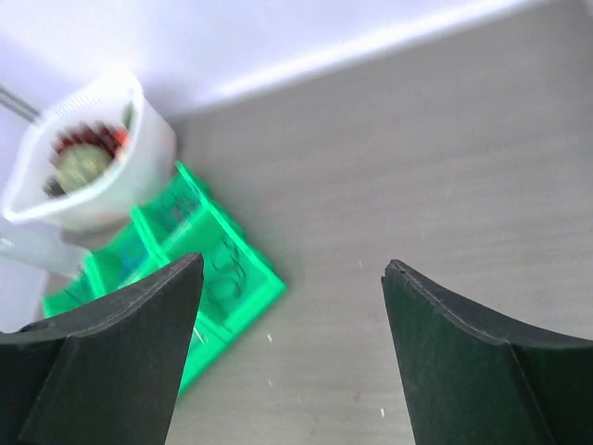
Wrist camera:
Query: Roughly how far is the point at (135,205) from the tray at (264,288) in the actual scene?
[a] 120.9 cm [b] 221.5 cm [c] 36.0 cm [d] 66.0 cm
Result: [c] 36.0 cm
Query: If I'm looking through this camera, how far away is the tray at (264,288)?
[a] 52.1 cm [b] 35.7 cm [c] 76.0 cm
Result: [a] 52.1 cm
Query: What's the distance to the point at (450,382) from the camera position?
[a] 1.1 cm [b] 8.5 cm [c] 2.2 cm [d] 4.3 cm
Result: [b] 8.5 cm
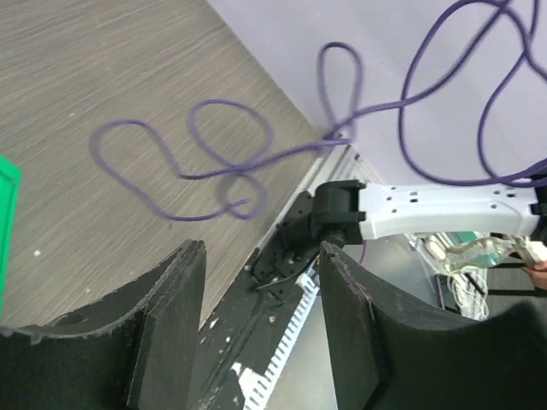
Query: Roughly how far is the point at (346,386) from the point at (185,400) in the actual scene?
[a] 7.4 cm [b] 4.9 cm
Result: [b] 4.9 cm
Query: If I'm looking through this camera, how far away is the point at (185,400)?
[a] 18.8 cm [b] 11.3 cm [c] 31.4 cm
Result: [b] 11.3 cm
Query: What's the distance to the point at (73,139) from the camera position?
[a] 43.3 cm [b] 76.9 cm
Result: [a] 43.3 cm
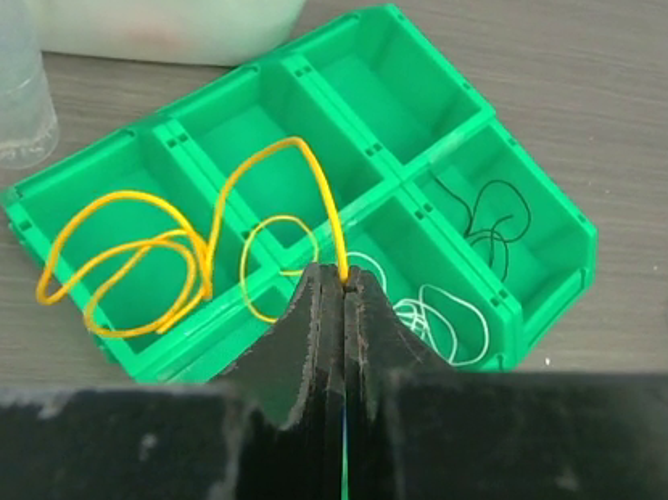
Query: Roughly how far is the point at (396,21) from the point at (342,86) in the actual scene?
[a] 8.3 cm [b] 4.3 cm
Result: [a] 8.3 cm
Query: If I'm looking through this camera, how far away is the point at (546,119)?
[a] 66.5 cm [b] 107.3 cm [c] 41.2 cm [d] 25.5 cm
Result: [a] 66.5 cm
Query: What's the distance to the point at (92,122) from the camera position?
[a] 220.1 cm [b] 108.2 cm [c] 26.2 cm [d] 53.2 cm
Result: [d] 53.2 cm
